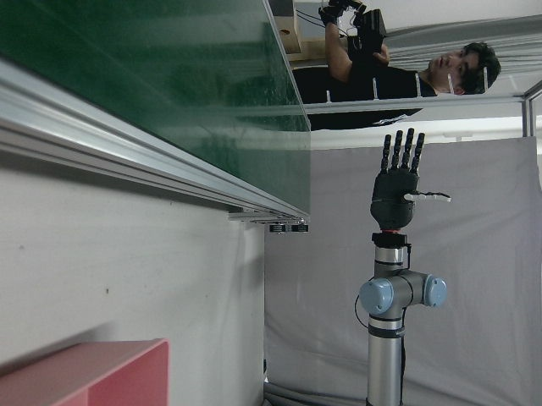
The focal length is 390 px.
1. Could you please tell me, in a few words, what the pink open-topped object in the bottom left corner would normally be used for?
Holding or storing items
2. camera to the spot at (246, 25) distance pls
17.1 in.
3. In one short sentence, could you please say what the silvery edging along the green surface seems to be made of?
It seems to be made of metal, probably aluminium.
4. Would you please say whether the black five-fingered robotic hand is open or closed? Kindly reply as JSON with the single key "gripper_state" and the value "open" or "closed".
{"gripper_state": "open"}
